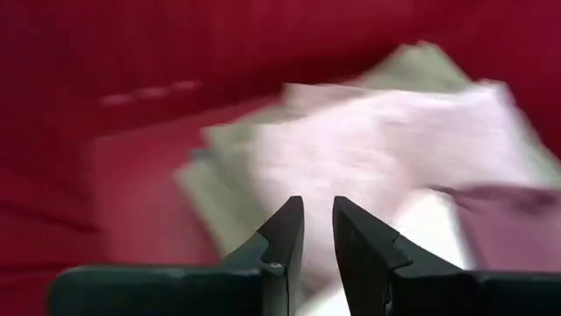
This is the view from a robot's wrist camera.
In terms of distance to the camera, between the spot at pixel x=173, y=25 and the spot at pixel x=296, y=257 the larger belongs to the spot at pixel x=173, y=25.
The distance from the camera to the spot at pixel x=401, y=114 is 22.8 cm.
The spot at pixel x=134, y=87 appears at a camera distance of 23.7 cm.
